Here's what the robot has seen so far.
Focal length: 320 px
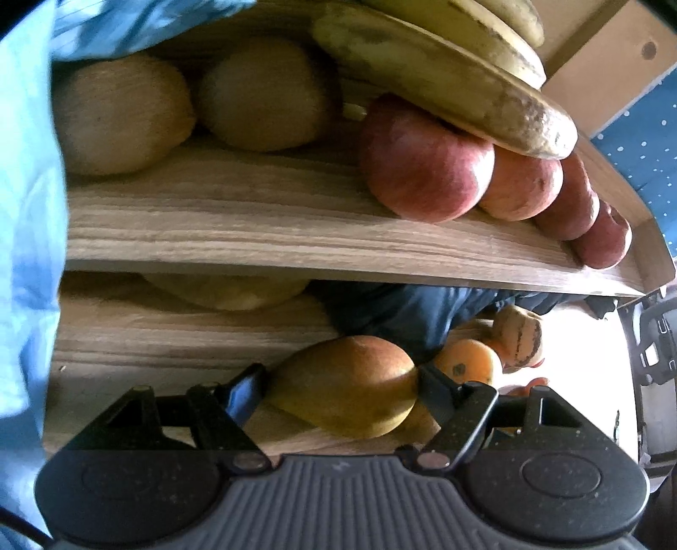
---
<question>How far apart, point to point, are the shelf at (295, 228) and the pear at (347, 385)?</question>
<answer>Around 66 millimetres.</answer>
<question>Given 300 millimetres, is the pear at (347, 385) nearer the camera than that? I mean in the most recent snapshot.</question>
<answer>yep</answer>
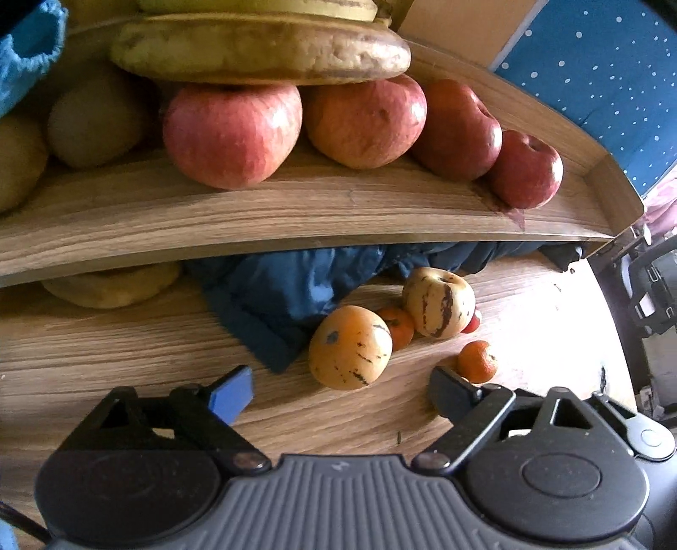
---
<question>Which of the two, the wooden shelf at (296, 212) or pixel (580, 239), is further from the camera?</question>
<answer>Pixel (580, 239), by depth.</answer>
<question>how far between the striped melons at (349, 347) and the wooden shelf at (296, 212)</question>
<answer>My estimate is 71 millimetres.</answer>
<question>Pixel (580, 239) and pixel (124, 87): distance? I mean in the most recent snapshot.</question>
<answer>The distance is about 411 millimetres.</answer>
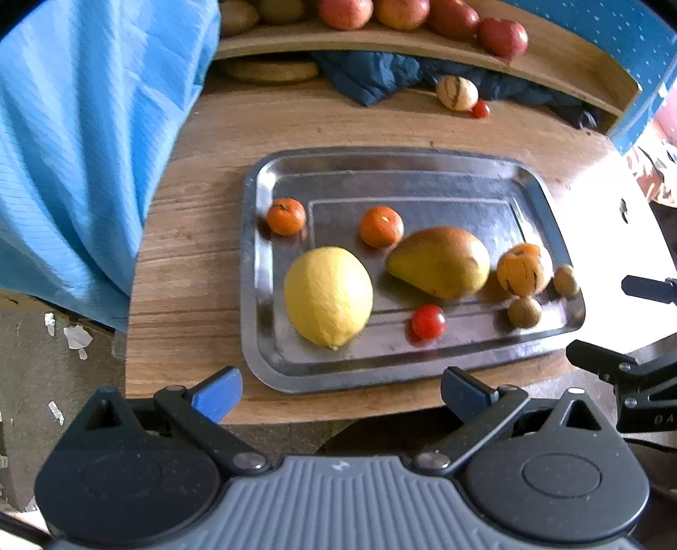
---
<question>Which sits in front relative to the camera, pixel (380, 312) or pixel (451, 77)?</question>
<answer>Pixel (380, 312) is in front.</answer>
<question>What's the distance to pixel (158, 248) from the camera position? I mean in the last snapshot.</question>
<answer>Close to 235 millimetres.</answer>
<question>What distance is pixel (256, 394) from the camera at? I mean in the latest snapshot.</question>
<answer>Somewhere near 204 millimetres.</answer>
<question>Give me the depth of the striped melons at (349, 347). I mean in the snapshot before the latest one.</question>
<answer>Close to 155 millimetres.</answer>
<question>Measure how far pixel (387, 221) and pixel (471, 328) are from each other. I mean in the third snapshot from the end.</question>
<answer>Best guess: 131 millimetres.</answer>
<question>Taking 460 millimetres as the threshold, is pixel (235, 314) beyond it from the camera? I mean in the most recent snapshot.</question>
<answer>nope</answer>
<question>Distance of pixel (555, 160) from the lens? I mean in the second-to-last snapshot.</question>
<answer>The depth is 177 millimetres.</answer>
